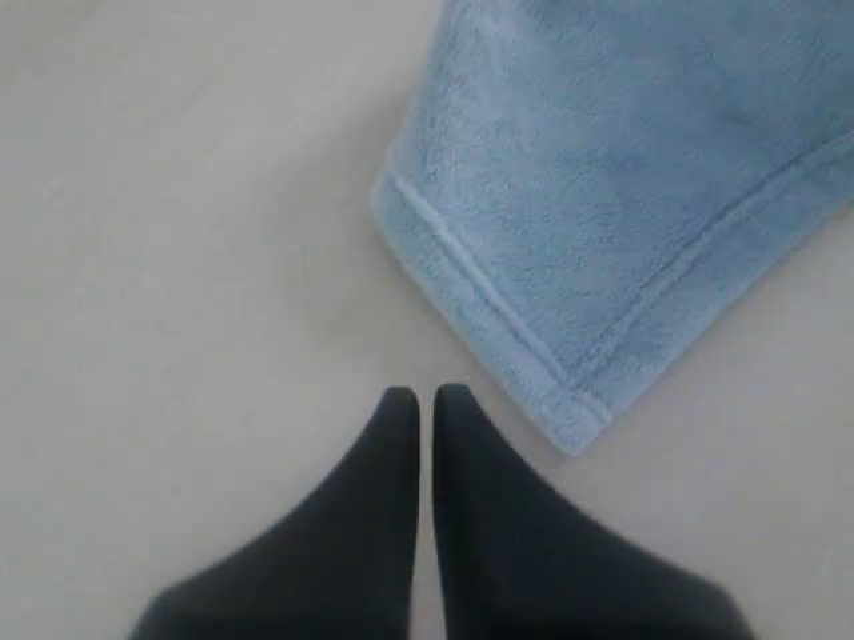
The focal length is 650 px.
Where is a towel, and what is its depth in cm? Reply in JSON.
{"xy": [606, 163], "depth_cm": 24.1}
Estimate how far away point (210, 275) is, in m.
0.246
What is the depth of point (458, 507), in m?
0.079
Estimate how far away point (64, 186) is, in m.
0.258
